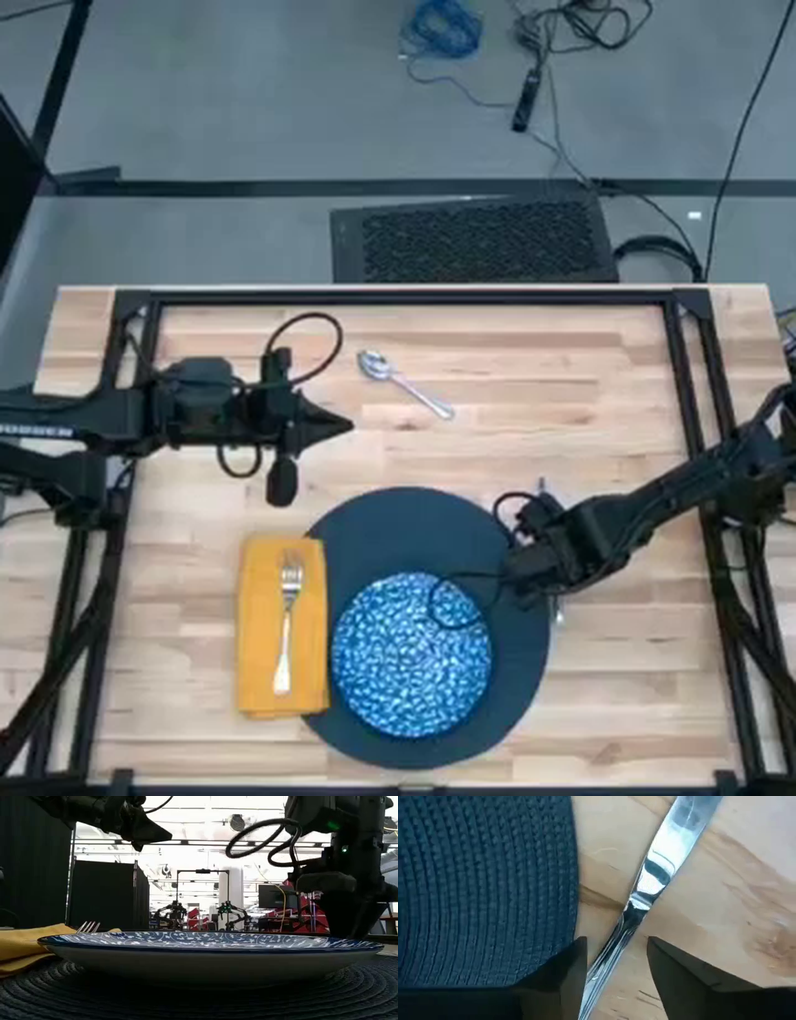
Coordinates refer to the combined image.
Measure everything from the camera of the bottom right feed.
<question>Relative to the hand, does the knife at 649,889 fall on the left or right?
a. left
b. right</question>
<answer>b</answer>
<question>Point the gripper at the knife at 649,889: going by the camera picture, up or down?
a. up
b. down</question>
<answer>a</answer>
